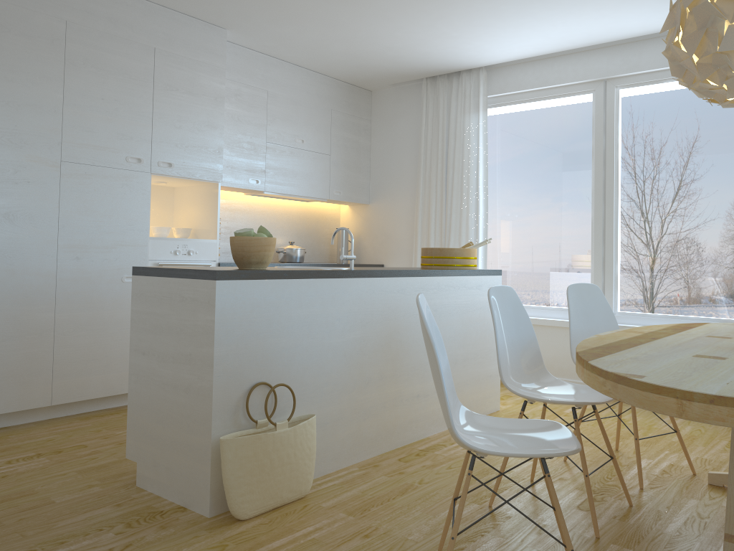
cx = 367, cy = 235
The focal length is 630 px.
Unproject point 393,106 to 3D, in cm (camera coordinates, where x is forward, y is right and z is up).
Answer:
(626, 27, 127)

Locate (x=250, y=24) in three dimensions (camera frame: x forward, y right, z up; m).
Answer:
(4.65, -0.85, 1.55)

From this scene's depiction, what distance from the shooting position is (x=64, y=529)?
7.59 feet

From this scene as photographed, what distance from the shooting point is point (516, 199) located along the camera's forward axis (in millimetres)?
5501

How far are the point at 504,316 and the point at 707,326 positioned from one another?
3.19 ft

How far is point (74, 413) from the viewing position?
155 inches

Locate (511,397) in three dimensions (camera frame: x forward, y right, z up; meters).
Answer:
(4.72, 1.07, -1.20)

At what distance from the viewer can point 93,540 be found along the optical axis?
222 centimetres

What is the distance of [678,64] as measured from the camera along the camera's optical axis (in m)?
2.40

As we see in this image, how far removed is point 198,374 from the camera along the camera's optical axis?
251cm

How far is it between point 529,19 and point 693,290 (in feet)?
7.46

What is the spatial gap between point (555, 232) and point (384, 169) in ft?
6.05

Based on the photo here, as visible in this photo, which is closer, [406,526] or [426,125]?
[406,526]

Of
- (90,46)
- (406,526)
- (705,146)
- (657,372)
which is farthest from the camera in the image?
(705,146)

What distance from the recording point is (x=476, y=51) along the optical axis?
5.15m

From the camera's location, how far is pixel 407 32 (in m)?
4.75

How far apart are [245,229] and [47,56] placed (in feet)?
6.37

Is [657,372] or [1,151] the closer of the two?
[657,372]

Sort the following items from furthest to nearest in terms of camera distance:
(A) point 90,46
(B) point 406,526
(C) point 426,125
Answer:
(C) point 426,125 → (A) point 90,46 → (B) point 406,526

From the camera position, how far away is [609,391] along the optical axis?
166 centimetres

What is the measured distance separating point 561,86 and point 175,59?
10.0 ft

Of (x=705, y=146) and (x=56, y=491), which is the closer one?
(x=56, y=491)

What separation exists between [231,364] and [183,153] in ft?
7.71
